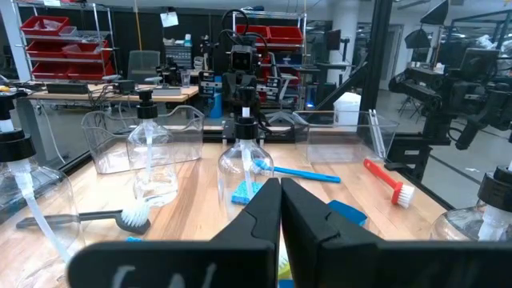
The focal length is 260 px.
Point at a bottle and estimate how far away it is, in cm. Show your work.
Location: (150, 149)
Opposite edges: (143, 90), (156, 205)
Size in the image = √((156 − 143)² + (205 − 90)²) = 116 px
Real size ≈ 19.1 cm
Distance from the camera = focal length × real size / size in the image = 260 × 19.1 / 116 = 42.8 cm
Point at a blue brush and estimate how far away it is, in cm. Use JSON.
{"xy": [310, 175], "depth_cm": 55.4}
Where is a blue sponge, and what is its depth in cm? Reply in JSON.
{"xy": [241, 197], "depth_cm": 31.5}
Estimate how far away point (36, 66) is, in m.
4.190
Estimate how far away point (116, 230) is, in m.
0.375
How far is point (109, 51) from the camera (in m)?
4.327
